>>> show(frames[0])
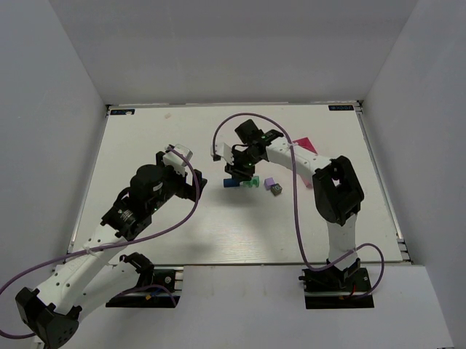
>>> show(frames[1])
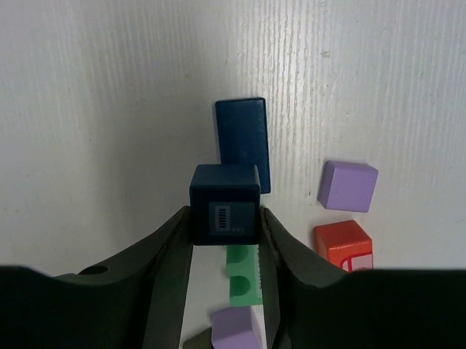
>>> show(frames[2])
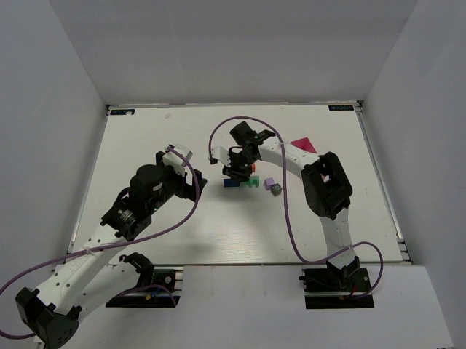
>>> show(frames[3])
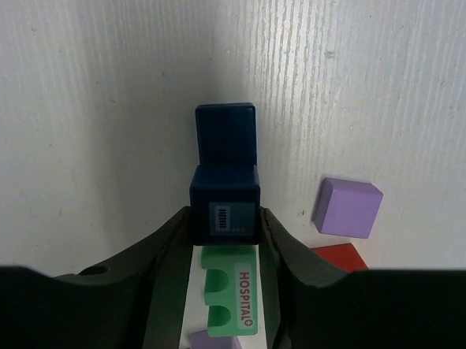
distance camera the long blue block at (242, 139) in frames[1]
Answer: Roughly 0.186 m.
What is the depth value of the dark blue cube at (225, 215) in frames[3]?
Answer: Estimated at 0.132 m.
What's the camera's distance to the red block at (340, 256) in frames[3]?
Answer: Approximately 0.184 m.
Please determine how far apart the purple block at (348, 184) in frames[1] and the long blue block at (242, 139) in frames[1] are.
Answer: Approximately 0.074 m.
